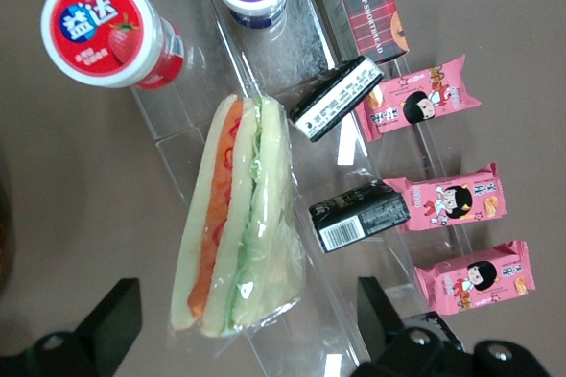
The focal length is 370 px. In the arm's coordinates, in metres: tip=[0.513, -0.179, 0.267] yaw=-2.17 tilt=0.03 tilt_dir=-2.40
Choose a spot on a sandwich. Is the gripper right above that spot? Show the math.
Sandwich: at (243, 220)
Spot straight below the gripper: (255, 246)
Offset right in the picture ~ -0.007 m
Offset up in the picture ~ 0.011 m
Picture right, in the arm's axes = (cos(yaw), sin(yaw)) = (cos(-2.17), sin(-2.17)) = (-0.564, -0.826)
Picture up, in the arm's axes = (-sin(yaw), cos(yaw)) = (0.826, -0.564)
Move = offset right * picture right + offset up * picture up = -0.007 * (-0.564, -0.826) + 0.011 * (0.826, -0.564) = (0.013, 0.000) m
Goal = tip + move = (0.513, -0.179) + (0.013, 0.000) = (0.526, -0.179) m
Distance to move = sqrt(0.013**2 + 0.000**2) = 0.013 m
Lined up (within 0.02 m)? 0.013 < 0.02, so yes
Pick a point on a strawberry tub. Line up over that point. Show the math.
Strawberry tub: at (108, 34)
Spot straight below the gripper: (255, 246)
Offset right in the picture ~ -0.067 m
Offset up in the picture ~ 0.109 m
Picture right, in the arm's axes = (cos(yaw), sin(yaw)) = (cos(-2.17), sin(-2.17)) = (-0.564, -0.826)
Picture up, in the arm's axes = (-sin(yaw), cos(yaw)) = (0.826, -0.564)
Move = offset right * picture right + offset up * picture up = -0.067 * (-0.564, -0.826) + 0.109 * (0.826, -0.564) = (0.128, -0.006) m
Goal = tip + move = (0.513, -0.179) + (0.128, -0.006) = (0.641, -0.185) m
Distance to move = sqrt(0.128**2 + (-0.006)**2) = 0.128 m
Lined up already (within 0.02 m)? 0.128 >= 0.02, so no
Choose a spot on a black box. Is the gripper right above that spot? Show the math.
Black box: at (359, 219)
Spot straight below the gripper: (255, 246)
Offset right in the picture ~ 0.078 m
Offset up in the picture ~ -0.017 m, ignoring height (the point only appears above the landing spot because of the viewpoint)
Picture right, in the arm's axes = (cos(yaw), sin(yaw)) = (cos(-2.17), sin(-2.17)) = (-0.564, -0.826)
Picture up, in the arm's axes = (-sin(yaw), cos(yaw)) = (0.826, -0.564)
Move = offset right * picture right + offset up * picture up = 0.078 * (-0.564, -0.826) + (-0.017) * (0.826, -0.564) = (-0.058, -0.055) m
Goal = tip + move = (0.513, -0.179) + (-0.058, -0.055) = (0.455, -0.234) m
Distance to move = sqrt((-0.058)**2 + (-0.055)**2) = 0.080 m
Lined up (within 0.02 m)? 0.080 >= 0.02, so no
